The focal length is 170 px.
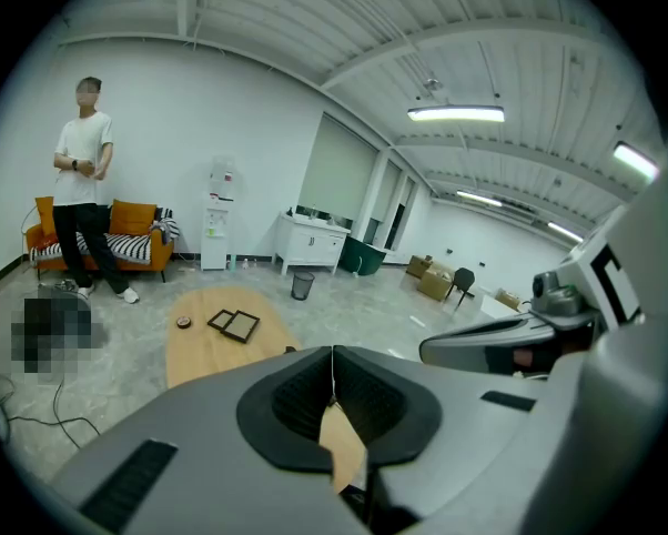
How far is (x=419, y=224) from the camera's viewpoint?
5030 mm

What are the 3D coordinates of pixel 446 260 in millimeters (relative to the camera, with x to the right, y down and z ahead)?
(3659, -249, 4878)

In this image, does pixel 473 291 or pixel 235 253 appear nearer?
pixel 235 253

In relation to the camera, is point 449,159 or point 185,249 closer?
point 185,249

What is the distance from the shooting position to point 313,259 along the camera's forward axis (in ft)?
7.852

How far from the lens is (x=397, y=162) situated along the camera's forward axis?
3.414 metres

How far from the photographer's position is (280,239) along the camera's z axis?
7.372ft

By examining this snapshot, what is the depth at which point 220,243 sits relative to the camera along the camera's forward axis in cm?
165.2

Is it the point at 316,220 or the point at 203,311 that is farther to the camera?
the point at 316,220

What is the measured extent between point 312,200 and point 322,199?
19.9cm

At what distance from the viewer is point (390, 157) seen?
126.06 inches

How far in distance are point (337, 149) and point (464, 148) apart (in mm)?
2026

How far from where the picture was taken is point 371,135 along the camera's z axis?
105.79 inches

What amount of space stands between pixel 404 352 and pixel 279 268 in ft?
6.207

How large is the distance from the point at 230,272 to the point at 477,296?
6102 millimetres

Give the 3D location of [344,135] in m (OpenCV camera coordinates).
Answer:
(0.184, -2.250, 2.452)

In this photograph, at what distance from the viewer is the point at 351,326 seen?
1551 millimetres

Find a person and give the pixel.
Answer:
(84, 183)
